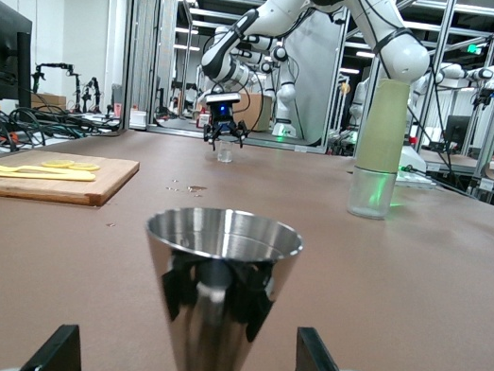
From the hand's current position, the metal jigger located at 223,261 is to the right.
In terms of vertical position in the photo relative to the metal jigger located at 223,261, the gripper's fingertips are further down.
